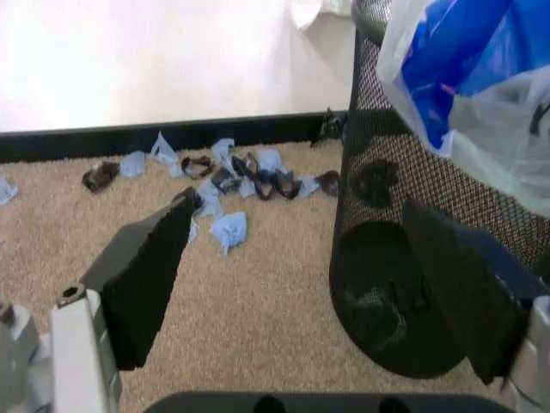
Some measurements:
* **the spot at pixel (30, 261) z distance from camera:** 417 millimetres
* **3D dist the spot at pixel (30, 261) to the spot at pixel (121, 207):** 136 millimetres
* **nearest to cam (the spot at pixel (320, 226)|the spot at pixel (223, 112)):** the spot at pixel (320, 226)
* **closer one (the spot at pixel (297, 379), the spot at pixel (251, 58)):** the spot at pixel (297, 379)
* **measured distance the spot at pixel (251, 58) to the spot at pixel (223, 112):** 98 millimetres
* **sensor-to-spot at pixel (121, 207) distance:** 488 millimetres
